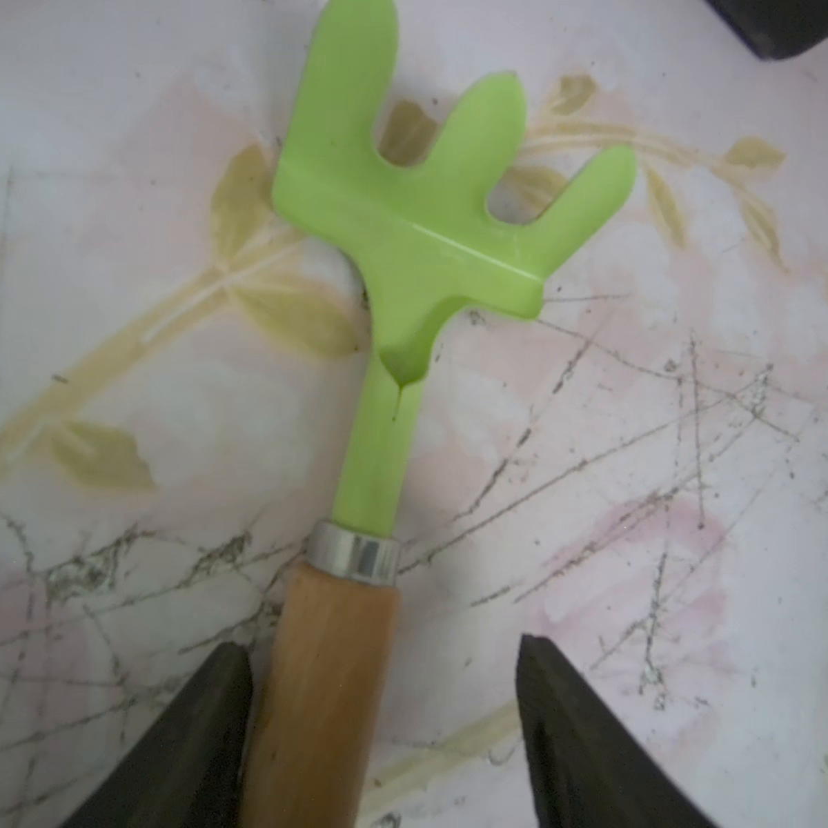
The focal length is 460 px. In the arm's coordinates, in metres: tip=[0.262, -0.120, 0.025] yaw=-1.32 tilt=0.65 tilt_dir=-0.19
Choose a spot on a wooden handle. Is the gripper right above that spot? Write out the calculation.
Wooden handle: at (332, 688)
Where the gripper would land: (383, 665)
Offset right in the image ≈ -0.013 m
Offset up in the image ≈ 0.001 m
Image right, in the arm's axes = (cos(yaw), sin(yaw)) = (cos(-1.32), sin(-1.32)) = (0.248, -0.969)
Image up, in the arm's axes = (-sin(yaw), cos(yaw)) = (0.969, 0.248)
Move = offset right · image right + offset up · image up = -0.013 · (0.248, -0.969) + 0.001 · (0.969, 0.248) = (-0.002, 0.013) m
New position = tip + move = (0.262, -0.120) + (-0.002, 0.013) = (0.260, -0.107) m
Length of the move = √((-0.002)² + 0.013²) = 0.013 m
Lined up (within 0.02 m)? 0.013 < 0.02, so yes
